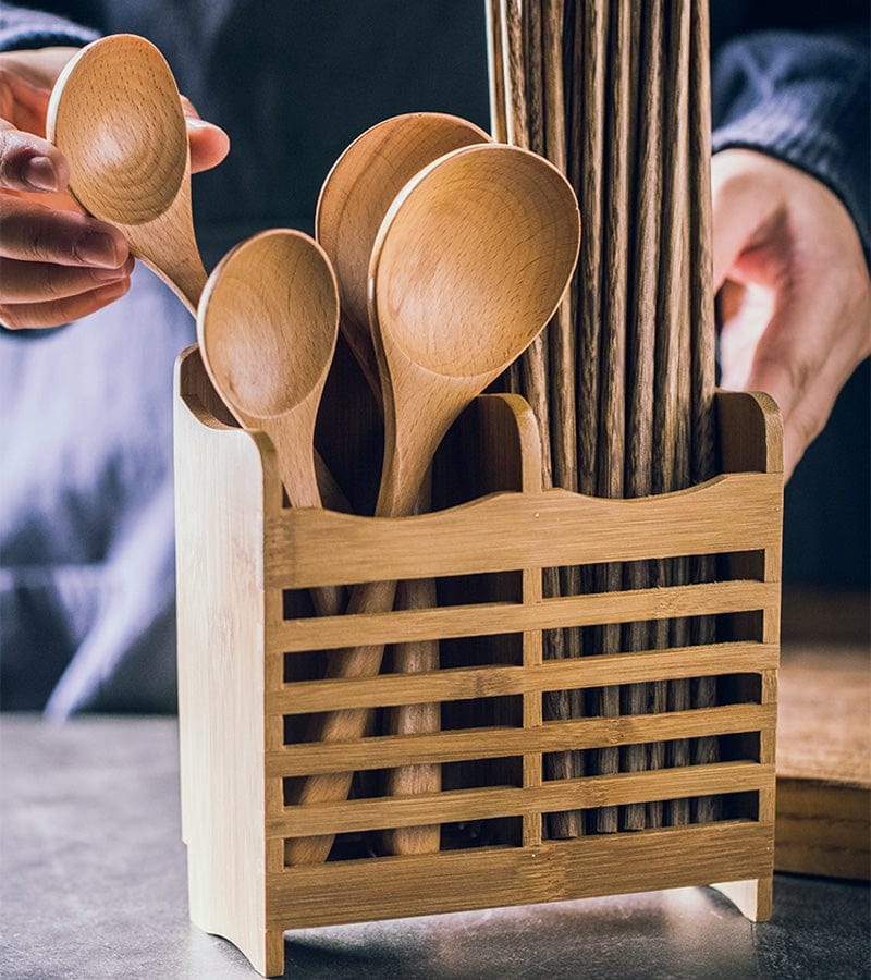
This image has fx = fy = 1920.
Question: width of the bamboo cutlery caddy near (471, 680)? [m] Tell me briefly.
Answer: 0.170 m wide.

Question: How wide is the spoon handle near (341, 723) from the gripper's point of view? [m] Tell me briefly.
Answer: Probably around 0.014 m.

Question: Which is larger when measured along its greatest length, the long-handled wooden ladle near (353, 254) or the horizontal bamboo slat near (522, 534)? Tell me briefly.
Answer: the long-handled wooden ladle

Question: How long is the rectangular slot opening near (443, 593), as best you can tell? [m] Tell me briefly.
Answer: Around 0.070 m, longest side.

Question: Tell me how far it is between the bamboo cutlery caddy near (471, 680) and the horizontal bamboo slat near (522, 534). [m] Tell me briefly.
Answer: About 0.043 m.

